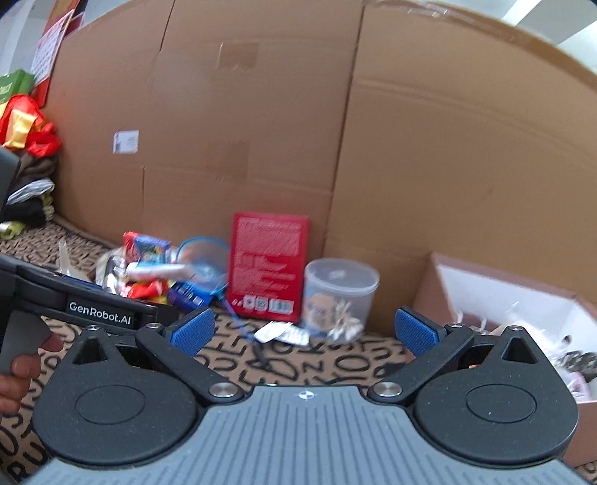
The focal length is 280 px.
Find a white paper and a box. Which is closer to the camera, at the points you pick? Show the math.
White paper: at (125, 140), depth: about 42.3 cm
Box: at (268, 251), depth: about 35.8 cm
Compare the depths: 35.8 < 42.3
Answer: box
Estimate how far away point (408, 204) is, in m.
0.346
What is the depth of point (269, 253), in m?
0.358
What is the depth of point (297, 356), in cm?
30.5
